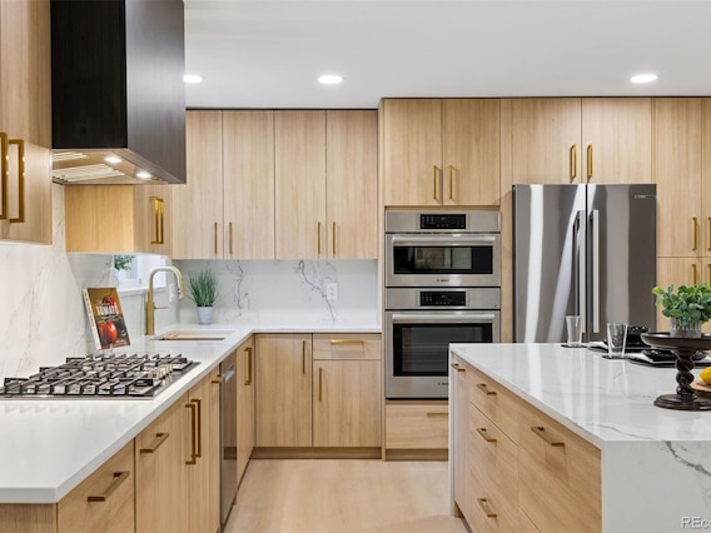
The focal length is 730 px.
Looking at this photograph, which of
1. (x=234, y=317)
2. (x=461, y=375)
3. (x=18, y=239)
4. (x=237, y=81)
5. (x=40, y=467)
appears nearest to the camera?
(x=40, y=467)

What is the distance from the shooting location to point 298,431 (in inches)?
195

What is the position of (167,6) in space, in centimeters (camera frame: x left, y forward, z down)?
(72, 279, -99)

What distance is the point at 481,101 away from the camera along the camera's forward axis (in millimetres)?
4806

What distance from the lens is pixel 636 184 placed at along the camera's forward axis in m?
4.72

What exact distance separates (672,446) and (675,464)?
45mm

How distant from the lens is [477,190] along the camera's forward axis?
4.79 m

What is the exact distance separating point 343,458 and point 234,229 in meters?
1.75

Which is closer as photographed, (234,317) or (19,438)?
(19,438)

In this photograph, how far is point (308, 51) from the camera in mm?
3774

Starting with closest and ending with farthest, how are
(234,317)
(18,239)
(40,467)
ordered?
(40,467)
(18,239)
(234,317)

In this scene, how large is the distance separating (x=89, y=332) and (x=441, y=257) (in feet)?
7.48

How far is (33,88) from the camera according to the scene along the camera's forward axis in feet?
6.82

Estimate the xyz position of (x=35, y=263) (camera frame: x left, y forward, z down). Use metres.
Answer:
(1.29, 2.97, -0.01)

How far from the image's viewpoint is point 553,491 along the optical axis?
2075 mm

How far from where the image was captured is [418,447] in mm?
4817

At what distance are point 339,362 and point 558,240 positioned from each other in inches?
64.7

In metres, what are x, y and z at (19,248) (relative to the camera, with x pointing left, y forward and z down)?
(1.29, 2.82, -0.07)

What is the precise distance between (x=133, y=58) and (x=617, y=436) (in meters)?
1.81

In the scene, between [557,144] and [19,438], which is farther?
[557,144]

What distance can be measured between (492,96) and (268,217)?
1.73 m

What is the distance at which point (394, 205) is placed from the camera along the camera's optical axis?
15.8 feet

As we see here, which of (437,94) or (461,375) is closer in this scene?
(461,375)
